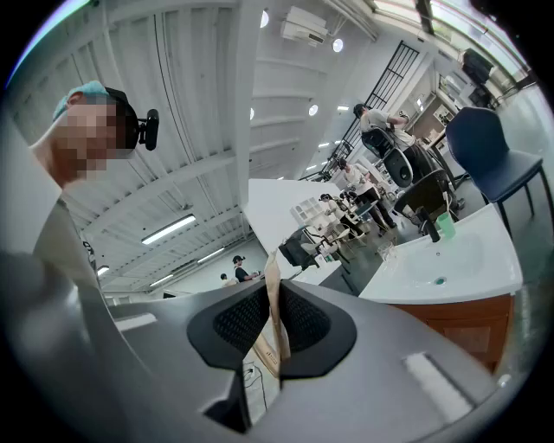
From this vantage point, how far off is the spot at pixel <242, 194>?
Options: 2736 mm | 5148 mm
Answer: 2736 mm
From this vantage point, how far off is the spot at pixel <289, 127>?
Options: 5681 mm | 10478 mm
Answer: 5681 mm
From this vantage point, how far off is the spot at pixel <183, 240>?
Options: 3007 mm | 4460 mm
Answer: 3007 mm
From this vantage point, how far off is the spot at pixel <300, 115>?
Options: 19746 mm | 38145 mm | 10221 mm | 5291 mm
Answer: 5291 mm
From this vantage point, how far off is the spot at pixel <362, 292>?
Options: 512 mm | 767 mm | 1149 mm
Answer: 512 mm
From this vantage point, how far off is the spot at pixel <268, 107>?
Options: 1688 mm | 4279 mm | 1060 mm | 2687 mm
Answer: 4279 mm
